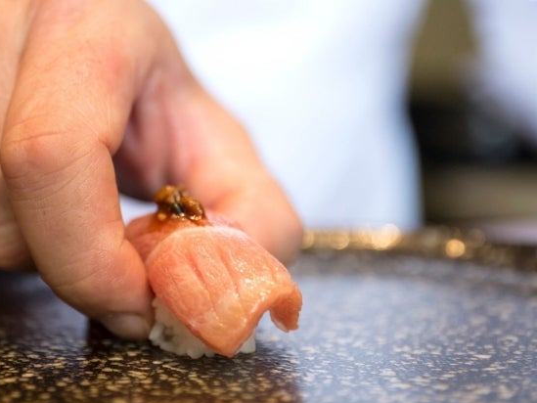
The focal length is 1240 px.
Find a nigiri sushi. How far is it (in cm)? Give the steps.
Location: (208, 280)
Edges: (148, 215), (285, 331)
Size in the image = √((285 - 148)² + (331 - 215)²) = 180 px
Real size ≈ 4.0 cm
Depth = focal length · real size / size in the image = 1240 · 4.0 / 180 = 27.6 cm
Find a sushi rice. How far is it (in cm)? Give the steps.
Location: (183, 336)
Edges: (153, 326), (254, 351)
Size in the image = √((254 - 153)² + (351 - 326)²) = 104 px
Real size ≈ 2.4 cm
Depth = focal length · real size / size in the image = 1240 · 2.4 / 104 = 28.6 cm
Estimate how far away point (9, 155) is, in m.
0.265
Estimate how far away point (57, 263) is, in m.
0.274
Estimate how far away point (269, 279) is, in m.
0.273
